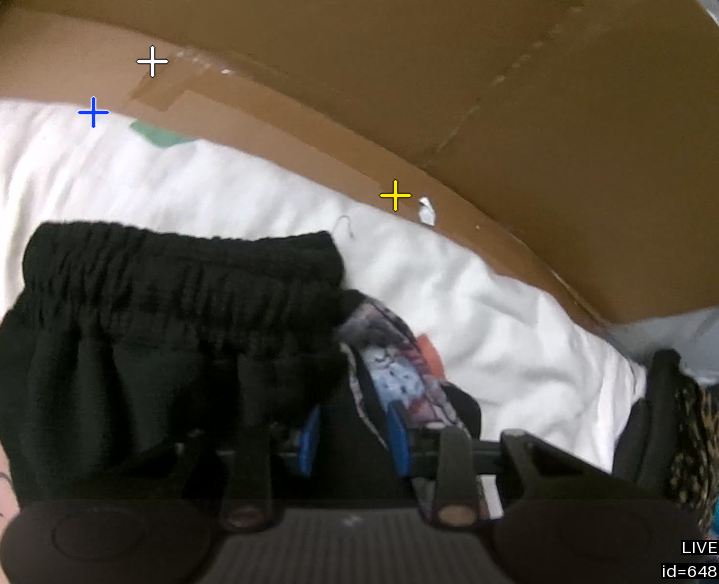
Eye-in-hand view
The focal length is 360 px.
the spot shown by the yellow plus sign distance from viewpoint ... 9 inches
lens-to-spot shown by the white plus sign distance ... 8 inches
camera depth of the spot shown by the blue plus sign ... 7 inches
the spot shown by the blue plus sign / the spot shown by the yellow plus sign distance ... 8 inches
